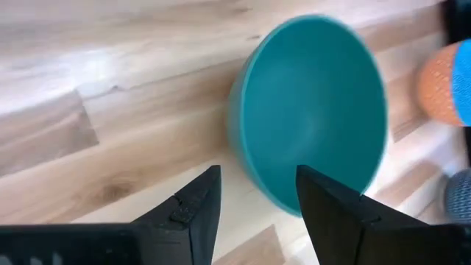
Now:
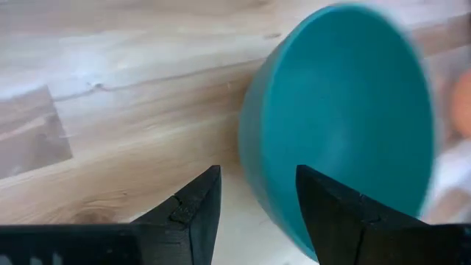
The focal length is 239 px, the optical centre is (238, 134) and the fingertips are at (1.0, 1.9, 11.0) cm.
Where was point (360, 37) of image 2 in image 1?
[321, 39]
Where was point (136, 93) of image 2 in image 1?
[144, 91]
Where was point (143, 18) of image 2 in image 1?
[147, 30]
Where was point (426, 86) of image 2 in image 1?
[380, 79]
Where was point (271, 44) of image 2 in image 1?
[252, 45]
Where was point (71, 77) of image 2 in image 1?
[94, 81]
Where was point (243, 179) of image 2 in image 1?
[233, 157]
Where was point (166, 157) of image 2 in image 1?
[171, 141]
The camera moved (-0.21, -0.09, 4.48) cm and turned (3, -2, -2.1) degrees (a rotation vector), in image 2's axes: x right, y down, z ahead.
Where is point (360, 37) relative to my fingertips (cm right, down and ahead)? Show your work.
Match in image 1: (321, 39)
Lens distortion: small
With the camera's turn undone = (321, 39) rotated by (-3, 2, 2.1) degrees = (332, 55)
Disparity in x = 332 - 360 = -28 px
Pixels from centre = 332 - 238 = 94 px
Depth = (focal length * move right - pixels from centre * move ahead) / disparity = (239 * (-0.21) - 94 * 4.48) / (-28) = (-50.19 - 421.12) / (-28) = -471.31 / (-28) = 16.8 cm
Right of the camera = (x - centre x) * depth / focal length = (360 - 238) * 16.8 / 239 = 8.6 cm
Down from the camera = (y - centre y) * depth / focal length = (37 - 134) * 16.8 / 239 = -6.8 cm
From the fingertips = (right, down, depth) - fingertips = (8.6, -6.8, 16.8) - (1.0, 1.9, 11.0) = (7.6, -8.7, 5.8) cm
Between the fingers? no
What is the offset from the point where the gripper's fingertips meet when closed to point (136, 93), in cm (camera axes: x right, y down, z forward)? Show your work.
Match in image 1: (144, 91)
Lens distortion: small
With the camera's turn undone = (144, 91) rotated by (-3, 2, 2.1) degrees = (156, 101)
Disparity in x = 156 - 136 = 20 px
Pixels from centre = 156 - 238 = -82 px
Depth = (focal length * move right - pixels from centre * move ahead) / disparity = (239 * (-0.21) - (-82) * 4.48) / 20 = (-50.19 - (-367.36)) / 20 = 317.17 / 20 = 15.9 cm
Right of the camera = (x - centre x) * depth / focal length = (136 - 238) * 15.9 / 239 = -6.8 cm
Down from the camera = (y - centre y) * depth / focal length = (93 - 134) * 15.9 / 239 = -2.7 cm
From the fingertips = (right, down, depth) - fingertips = (-6.8, -2.7, 15.9) - (1.0, 1.9, 11.0) = (-7.8, -4.6, 4.9) cm
Between the fingers? no
